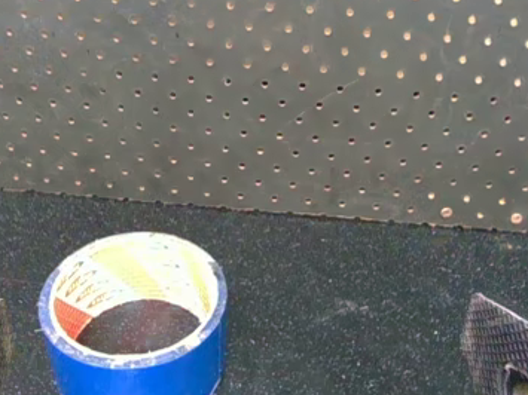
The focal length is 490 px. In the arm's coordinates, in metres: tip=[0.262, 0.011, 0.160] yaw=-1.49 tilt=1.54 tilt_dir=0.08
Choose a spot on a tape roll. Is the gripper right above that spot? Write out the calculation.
Tape roll: pixel (131, 327)
Where the gripper would land: below the picture
Offset right in the picture ≈ -0.058 m
Offset up in the picture ≈ 0.121 m
Picture right, in the arm's axes = (cos(yaw), sin(yaw)) = (cos(-1.49), sin(-1.49)) = (0.081, -0.997)
Picture up, in the arm's axes = (-sin(yaw), cos(yaw)) = (0.997, 0.081)
Move = offset right × picture right + offset up × picture up = -0.058 × (0.081, -0.997) + 0.121 × (0.997, 0.081) = (0.116, 0.068) m
New position = tip + move = (0.262, 0.011) + (0.116, 0.068) = (0.378, 0.079) m
Length of the move = √(0.116² + 0.068²) = 0.134 m
Lined up (within 0.02 m)? 0.134 ≥ 0.02, so no
